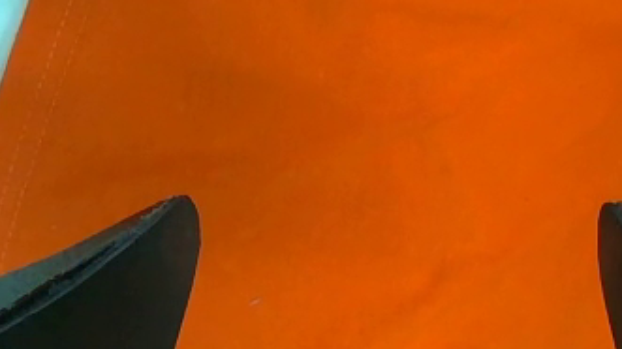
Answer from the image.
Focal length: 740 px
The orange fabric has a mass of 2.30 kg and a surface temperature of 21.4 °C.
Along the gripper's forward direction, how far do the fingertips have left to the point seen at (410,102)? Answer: The forward offset of the point seen at (410,102) from the gripper's fingertips along the gripper's axis is 13.1 cm.
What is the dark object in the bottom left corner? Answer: It looks like one of the gripper's fingers.
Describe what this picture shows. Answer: A close view of a mostly smooth orange cloth with a line of stitching on the left, a pale patch in the top left corner, and dark gripper fingers at the lower left and right edges.
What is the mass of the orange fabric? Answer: 2.30 kg
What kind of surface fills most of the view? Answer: Orange fabric with stitching
